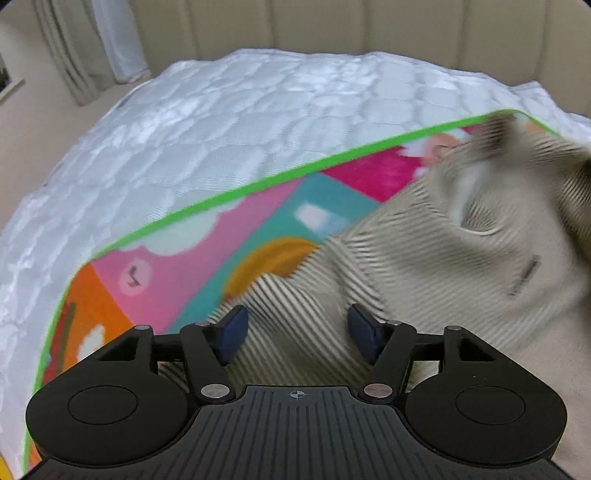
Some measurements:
(1) What is the distance between the camera and the spot at pixel (273, 323)?
Options: 0.27 meters | 0.12 meters
Solution: 0.12 meters
(2) Please report the distance between the lens and the spot at pixel (182, 78).
Options: 0.67 meters | 0.42 meters
Solution: 0.42 meters
(3) Camera-to-spot at pixel (378, 181) range?
Options: 0.21 meters | 0.31 meters | 0.15 meters
Solution: 0.21 meters
(4) Quick sanity check: the spot at pixel (336, 362) more than 0.054 meters out from the camera?
Options: No | Yes
Solution: Yes
(5) In this picture, how far from the camera is the spot at pixel (168, 67)?
Options: 0.27 meters | 0.48 meters
Solution: 0.48 meters
